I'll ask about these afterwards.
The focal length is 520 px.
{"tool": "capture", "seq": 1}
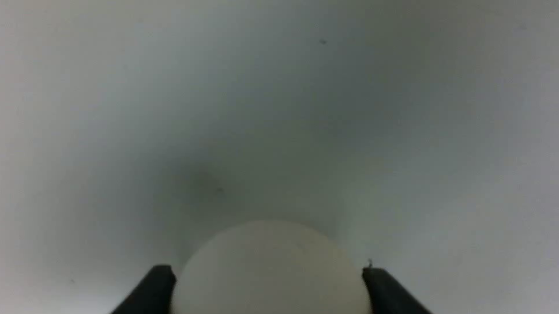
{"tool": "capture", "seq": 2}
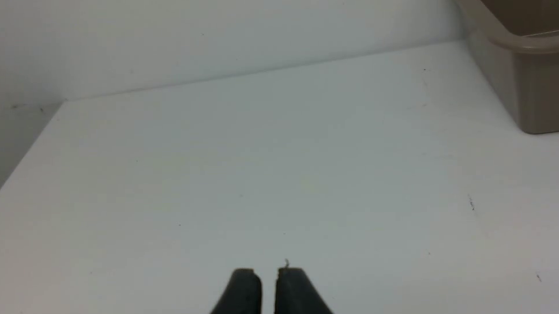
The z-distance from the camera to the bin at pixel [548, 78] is 14.2 inches.
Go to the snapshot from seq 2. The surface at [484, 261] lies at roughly 12.5 inches from the camera.
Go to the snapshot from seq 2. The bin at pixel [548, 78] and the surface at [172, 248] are 11.1 inches apart.
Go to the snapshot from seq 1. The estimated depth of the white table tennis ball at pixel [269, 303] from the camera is 3.9 inches.
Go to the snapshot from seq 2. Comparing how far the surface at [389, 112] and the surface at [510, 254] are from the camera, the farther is the surface at [389, 112].
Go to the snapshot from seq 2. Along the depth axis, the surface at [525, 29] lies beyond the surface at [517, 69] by 6.4 inches.
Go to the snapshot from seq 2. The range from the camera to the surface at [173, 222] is 15.2 inches.
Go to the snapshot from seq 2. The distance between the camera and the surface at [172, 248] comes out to 14.3 inches.
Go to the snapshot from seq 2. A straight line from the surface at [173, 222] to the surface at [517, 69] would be 10.4 inches long.
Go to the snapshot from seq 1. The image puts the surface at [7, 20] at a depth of 4.9 inches.
